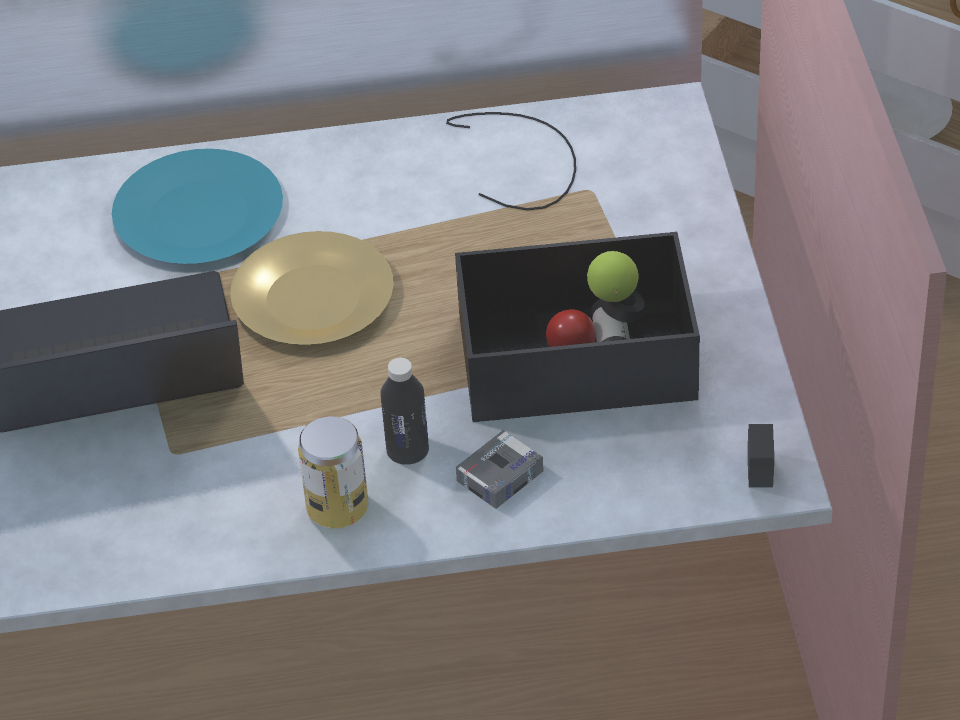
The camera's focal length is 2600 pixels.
| farther of the jar seen at column 333, row 472 and the plate seen at column 197, row 206 | The plate |
| point column 384, row 399 depth estimate | 3.30 meters |
| estimated depth of point column 385, row 565 | 3.25 meters |
| sensor-to-point column 464, row 426 distance | 3.41 meters |
| point column 585, row 326 depth estimate | 3.45 meters |
| point column 366, row 291 range from camera | 3.59 meters |
| direct distance point column 139, row 203–the jar seen at column 333, row 472 | 0.71 meters |
| point column 139, row 203 depth value | 3.74 meters |
